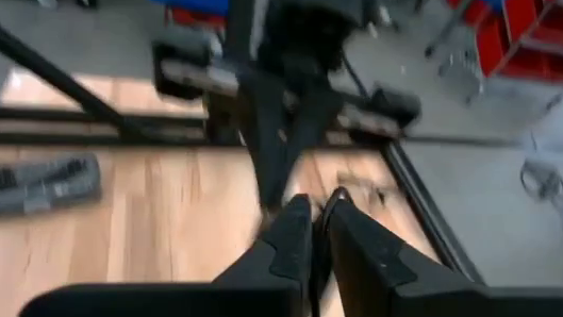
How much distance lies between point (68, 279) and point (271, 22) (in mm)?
408

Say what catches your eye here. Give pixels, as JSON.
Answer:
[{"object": "thin dark strand", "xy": [315, 277]}]

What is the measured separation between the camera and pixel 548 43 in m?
2.587

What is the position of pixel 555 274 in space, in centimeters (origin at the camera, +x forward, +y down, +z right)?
(179.0, 61.8, 145.1)

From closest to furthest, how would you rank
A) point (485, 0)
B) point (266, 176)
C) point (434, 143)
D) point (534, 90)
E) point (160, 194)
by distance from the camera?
point (266, 176) < point (160, 194) < point (434, 143) < point (485, 0) < point (534, 90)

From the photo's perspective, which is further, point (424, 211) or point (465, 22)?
point (465, 22)

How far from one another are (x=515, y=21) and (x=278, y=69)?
3.110 metres

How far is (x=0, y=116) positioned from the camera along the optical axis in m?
0.530

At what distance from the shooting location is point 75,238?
459 mm

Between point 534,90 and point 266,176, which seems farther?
point 534,90

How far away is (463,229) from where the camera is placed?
1815mm

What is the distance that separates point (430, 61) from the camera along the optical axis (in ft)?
10.437

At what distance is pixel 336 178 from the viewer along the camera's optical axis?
0.680 m

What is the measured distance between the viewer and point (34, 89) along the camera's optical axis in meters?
0.599

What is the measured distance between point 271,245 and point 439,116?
274.9 cm

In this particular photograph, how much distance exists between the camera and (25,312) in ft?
0.118

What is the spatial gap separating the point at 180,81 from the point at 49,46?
1978mm

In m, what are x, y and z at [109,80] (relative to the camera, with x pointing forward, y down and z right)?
(0.673, -0.153, -0.336)
